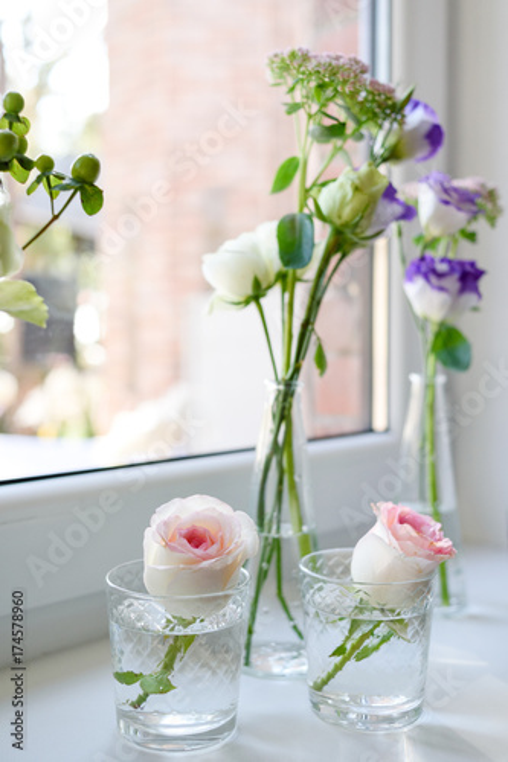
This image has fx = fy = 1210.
How much jaw opening does the faceted crystal glass at pixel (176,662) require? Use m. No need to be exact. Format: JSON
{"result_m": 0.07}
In the real world, how long is the faceted crystal glass at pixel (176,662)? Use m. No need to be exact. Format: JSON
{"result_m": 0.10}
how long is the tall glass vase at pixel (281,538)
Use m. No need to be exact. Format: JSON
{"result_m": 0.18}
For my depth test, please say which of the faceted crystal glass at pixel (176,662) and the tall glass vase at pixel (281,538) is the farther object. Format: JSON
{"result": "tall glass vase"}
How long is the glass rim at pixel (194,596) from one end to the other? Use m. No need to be exact. Format: JSON
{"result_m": 0.07}
Tell me the distance between the camera and the green stem at pixel (434,456). Use m. No need to be exact. Format: JSON
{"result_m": 0.86}
